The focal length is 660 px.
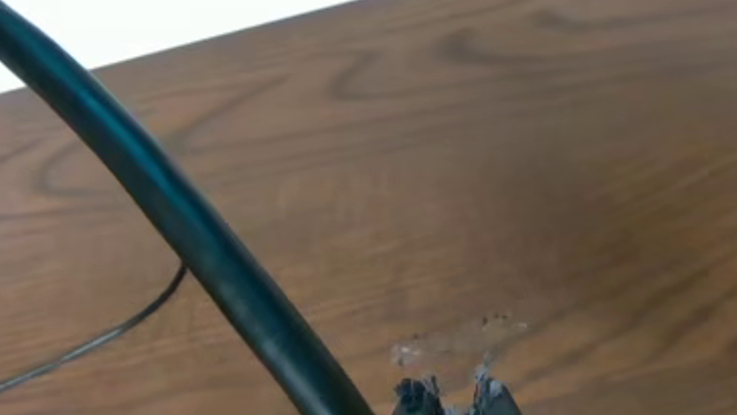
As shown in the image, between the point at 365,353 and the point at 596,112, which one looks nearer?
the point at 365,353

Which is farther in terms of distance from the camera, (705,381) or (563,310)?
(563,310)

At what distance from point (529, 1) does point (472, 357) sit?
28.8cm

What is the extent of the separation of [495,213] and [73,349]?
11.37 inches

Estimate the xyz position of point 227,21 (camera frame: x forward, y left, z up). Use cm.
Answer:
(56.0, 11.4, 15.4)

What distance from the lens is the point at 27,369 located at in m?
0.452

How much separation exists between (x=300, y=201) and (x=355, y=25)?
0.165 metres

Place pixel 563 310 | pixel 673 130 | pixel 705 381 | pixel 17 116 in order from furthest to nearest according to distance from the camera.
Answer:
pixel 17 116
pixel 673 130
pixel 563 310
pixel 705 381

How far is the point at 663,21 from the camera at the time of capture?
465 millimetres

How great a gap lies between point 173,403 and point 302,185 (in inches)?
6.45

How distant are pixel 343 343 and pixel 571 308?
14.0 cm

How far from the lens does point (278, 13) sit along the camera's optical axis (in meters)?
0.559

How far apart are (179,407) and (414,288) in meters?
0.159

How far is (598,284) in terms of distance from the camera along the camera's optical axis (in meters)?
0.382

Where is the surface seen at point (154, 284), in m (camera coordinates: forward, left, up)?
(0.460, 0.142, -0.052)

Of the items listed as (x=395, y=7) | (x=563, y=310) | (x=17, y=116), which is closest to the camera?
(x=563, y=310)

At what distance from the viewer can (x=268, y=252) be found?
0.451 metres

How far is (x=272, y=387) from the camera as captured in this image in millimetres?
402

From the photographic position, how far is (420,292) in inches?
16.08

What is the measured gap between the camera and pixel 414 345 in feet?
1.289

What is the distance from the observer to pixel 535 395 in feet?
1.180

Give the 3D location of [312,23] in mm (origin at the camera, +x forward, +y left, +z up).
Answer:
(551, 44, 152)
